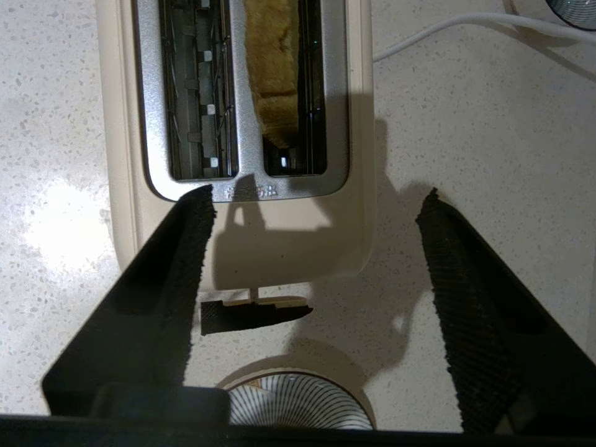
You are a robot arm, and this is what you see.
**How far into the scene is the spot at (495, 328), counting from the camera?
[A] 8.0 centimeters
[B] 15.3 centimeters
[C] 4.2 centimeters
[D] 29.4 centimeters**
[A]

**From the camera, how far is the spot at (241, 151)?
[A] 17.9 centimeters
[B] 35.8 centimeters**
[A]

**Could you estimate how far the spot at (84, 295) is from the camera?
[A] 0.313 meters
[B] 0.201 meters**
[A]

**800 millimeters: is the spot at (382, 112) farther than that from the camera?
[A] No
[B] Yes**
[A]

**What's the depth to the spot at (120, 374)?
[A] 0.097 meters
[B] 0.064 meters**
[B]

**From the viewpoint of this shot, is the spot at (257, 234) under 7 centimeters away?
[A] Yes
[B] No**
[B]

